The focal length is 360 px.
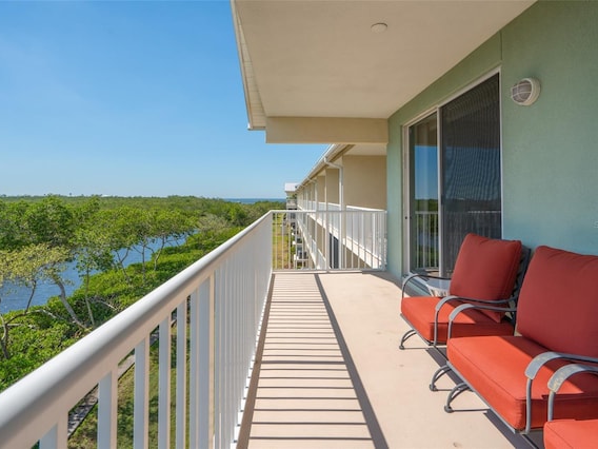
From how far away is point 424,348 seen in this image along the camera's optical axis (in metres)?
3.16

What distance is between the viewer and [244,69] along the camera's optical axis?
4.42 meters

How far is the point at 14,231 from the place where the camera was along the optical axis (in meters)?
12.3

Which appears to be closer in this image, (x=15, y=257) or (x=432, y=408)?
(x=432, y=408)

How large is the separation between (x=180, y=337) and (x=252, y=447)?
3.63 ft

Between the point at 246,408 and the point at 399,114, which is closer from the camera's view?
the point at 246,408

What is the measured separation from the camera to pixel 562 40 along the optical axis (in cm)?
249

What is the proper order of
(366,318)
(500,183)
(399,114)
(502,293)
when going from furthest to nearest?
(399,114)
(366,318)
(500,183)
(502,293)

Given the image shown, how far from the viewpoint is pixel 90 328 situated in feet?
46.8

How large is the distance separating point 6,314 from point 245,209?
22136 mm

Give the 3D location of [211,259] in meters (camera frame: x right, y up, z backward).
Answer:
(-0.36, -0.14, -1.49)

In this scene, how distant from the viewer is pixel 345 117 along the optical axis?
20.0 ft

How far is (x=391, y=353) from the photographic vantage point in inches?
119

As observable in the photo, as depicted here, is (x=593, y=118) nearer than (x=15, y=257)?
Yes

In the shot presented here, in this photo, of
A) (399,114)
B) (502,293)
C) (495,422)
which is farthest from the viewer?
(399,114)

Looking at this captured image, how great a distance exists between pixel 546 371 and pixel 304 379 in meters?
1.46

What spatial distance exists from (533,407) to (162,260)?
849 inches

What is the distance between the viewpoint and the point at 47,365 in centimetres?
51

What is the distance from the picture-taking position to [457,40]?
10.8ft

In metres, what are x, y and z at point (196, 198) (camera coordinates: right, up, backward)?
(-8.58, 2.15, -30.35)

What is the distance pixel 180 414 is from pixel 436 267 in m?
4.17

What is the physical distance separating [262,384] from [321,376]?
0.43 m

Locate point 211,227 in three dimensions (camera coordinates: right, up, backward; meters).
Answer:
(-6.58, -0.20, -27.22)
